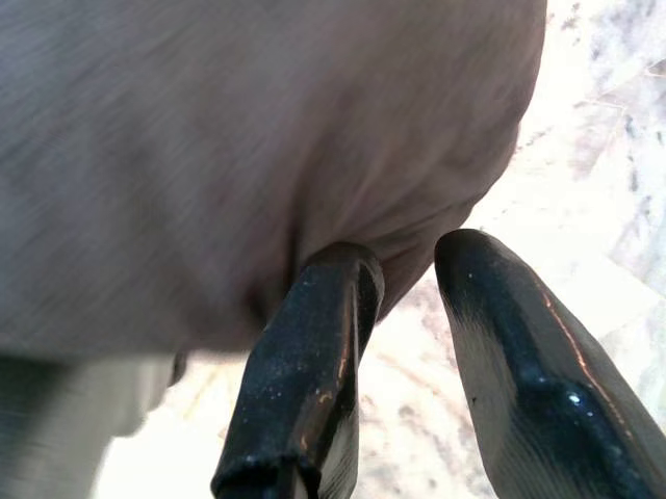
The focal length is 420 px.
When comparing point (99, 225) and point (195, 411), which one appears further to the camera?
point (195, 411)

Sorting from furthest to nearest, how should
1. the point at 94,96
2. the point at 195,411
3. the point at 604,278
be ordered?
1. the point at 604,278
2. the point at 195,411
3. the point at 94,96

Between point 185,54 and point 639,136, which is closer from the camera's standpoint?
point 185,54

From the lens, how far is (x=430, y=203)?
0.108 meters

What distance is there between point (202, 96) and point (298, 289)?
0.117ft

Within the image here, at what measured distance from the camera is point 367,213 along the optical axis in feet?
0.312

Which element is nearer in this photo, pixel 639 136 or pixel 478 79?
pixel 478 79

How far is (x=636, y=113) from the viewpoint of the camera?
0.807 meters

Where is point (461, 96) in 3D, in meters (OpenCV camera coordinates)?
(0.028, -0.034, 0.094)

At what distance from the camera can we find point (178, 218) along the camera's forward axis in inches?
2.85

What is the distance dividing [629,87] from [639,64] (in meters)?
0.052

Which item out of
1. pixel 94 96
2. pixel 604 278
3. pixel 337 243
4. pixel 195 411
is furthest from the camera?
pixel 604 278

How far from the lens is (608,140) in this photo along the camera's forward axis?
0.792 m

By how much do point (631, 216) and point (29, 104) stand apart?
95.7 cm

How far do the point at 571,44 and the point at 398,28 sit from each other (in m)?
0.884

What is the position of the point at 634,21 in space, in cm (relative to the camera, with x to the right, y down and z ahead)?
(57.3, -43.1, 80.7)

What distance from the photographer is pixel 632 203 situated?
0.802 m

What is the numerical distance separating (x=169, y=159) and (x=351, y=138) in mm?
34

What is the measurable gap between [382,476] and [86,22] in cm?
72.4

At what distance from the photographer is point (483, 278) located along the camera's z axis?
0.237ft

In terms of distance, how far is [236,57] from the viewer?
69 mm

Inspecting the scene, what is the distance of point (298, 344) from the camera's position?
0.060 m

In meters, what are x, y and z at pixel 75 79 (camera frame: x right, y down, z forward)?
(-0.041, -0.026, 0.066)
